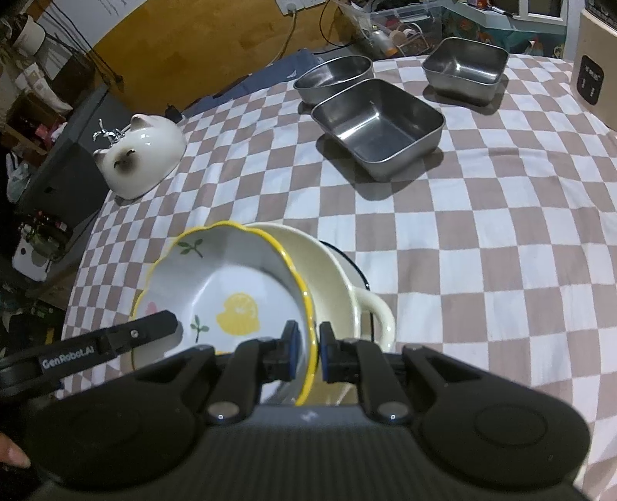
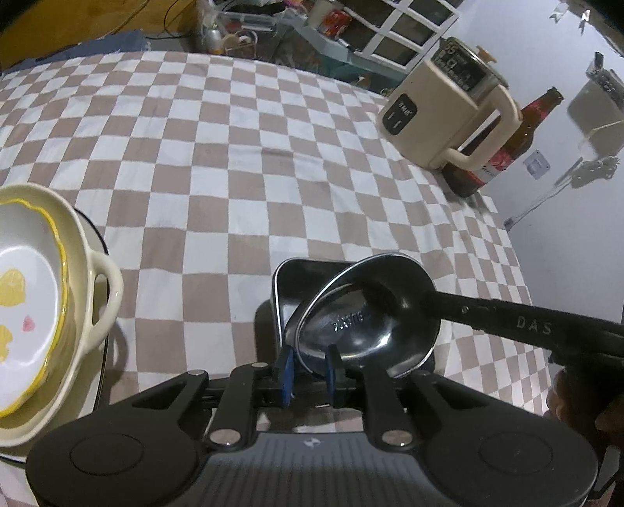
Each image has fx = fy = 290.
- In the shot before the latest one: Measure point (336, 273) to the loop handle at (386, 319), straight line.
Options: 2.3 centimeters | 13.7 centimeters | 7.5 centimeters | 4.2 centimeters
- 4.2 centimeters
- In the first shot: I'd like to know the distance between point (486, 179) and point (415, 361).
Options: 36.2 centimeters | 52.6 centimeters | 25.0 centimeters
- 25.0 centimeters
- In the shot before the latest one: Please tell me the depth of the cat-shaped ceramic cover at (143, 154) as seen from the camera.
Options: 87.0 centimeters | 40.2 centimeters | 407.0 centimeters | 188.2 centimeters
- 40.2 centimeters
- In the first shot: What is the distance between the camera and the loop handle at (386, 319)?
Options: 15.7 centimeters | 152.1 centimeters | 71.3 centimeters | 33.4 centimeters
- 15.7 centimeters
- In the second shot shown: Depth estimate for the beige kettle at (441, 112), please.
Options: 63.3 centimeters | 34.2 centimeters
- 34.2 centimeters
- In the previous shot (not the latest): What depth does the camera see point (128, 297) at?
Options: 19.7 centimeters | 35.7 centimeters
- 35.7 centimeters
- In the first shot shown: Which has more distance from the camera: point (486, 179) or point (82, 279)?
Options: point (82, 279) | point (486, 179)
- point (82, 279)
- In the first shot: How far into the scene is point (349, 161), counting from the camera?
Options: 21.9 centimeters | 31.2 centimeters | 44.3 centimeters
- 31.2 centimeters
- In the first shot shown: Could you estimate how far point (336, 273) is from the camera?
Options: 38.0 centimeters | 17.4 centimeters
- 17.4 centimeters
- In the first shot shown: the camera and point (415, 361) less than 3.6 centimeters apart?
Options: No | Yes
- No
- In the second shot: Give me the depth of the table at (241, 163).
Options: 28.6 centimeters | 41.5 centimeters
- 28.6 centimeters
